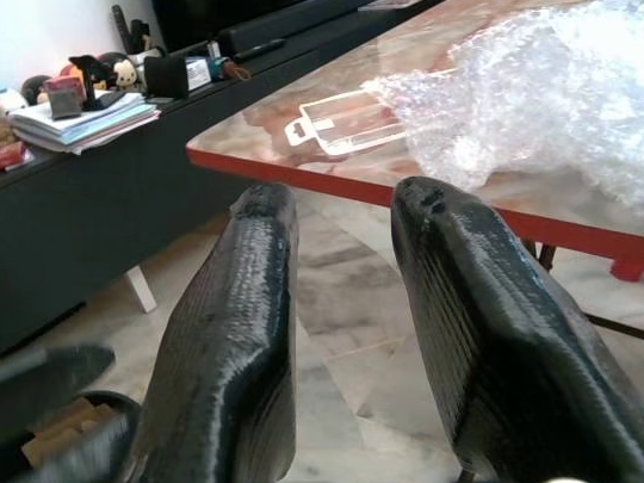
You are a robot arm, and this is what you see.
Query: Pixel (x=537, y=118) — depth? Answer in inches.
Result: 10.6 in
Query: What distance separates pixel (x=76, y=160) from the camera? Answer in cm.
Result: 93.7 cm
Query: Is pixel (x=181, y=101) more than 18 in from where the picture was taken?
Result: Yep
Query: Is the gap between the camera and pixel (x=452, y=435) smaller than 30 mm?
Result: Nope
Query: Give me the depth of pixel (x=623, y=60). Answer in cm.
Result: 23.8 cm
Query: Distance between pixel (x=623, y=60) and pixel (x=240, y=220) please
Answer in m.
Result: 0.243 m
